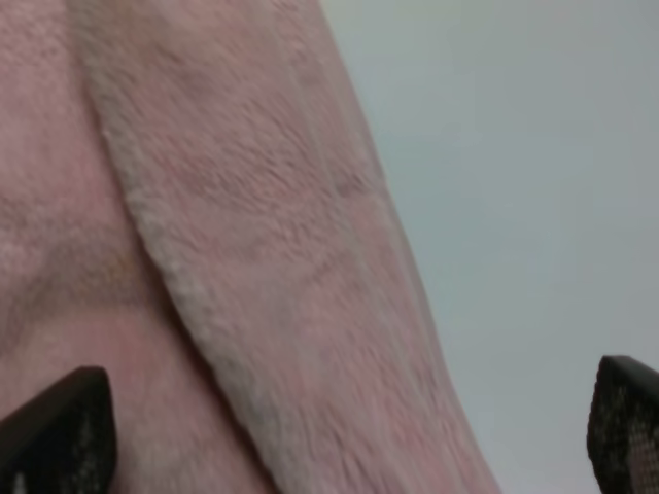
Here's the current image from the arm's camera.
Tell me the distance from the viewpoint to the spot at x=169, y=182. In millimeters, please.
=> Around 141 mm.
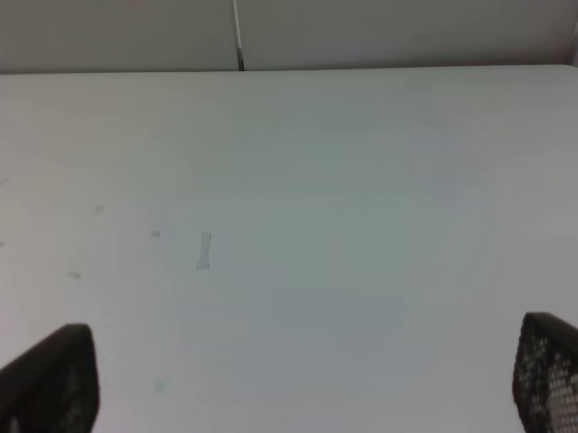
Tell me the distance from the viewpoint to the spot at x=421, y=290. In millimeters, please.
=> Around 415 mm.
